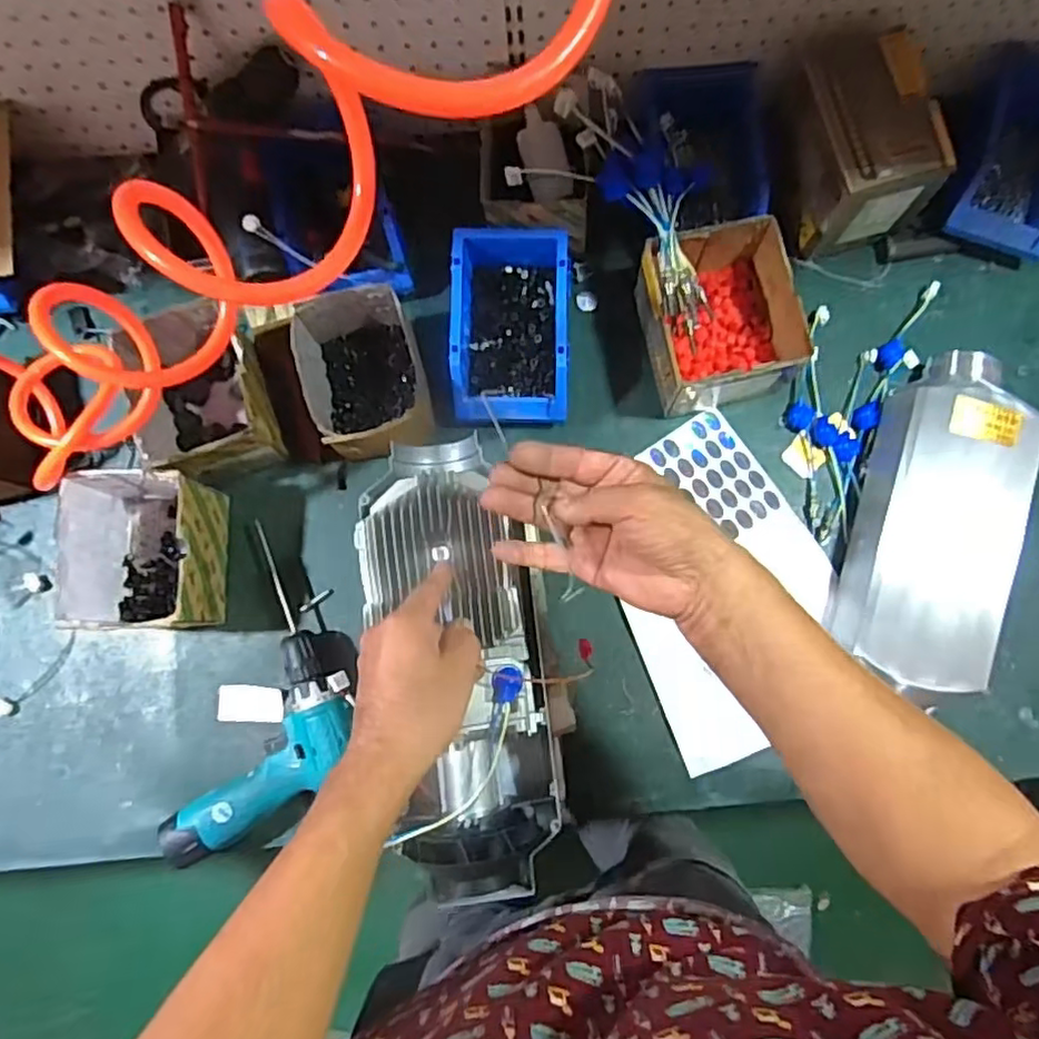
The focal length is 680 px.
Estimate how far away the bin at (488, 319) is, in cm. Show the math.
Edge pixels: (511, 227), (506, 424)
True size ≈ 20.2 cm
Size in pixels = √((511 − 506)² + (424 − 227)²) = 197 px
Distance = focal length × true size ÷ size in pixels = 680 × 20.2 ÷ 197 = 69.7 cm
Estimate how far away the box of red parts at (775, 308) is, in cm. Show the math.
Edge pixels: (700, 229), (742, 399)
True size ≈ 17.9 cm
Size in pixels = √((742 − 700)² + (399 − 229)²) = 175 px
Distance = focal length × true size ÷ size in pixels = 680 × 17.9 ÷ 175 = 69.6 cm
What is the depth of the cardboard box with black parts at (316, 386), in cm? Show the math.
Edge pixels: (337, 291), (385, 456)
True size ≈ 17.4 cm
Size in pixels = √((385 − 337)² + (456 − 291)²) = 172 px
Distance = focal length × true size ÷ size in pixels = 680 × 17.4 ÷ 172 = 68.8 cm
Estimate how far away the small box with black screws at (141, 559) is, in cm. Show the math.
Edge pixels: (57, 549), (228, 549)
True size ≈ 16.7 cm
Size in pixels = 228 − 57 = 171 px
Distance = focal length × true size ÷ size in pixels = 680 × 16.7 ÷ 171 = 66.4 cm
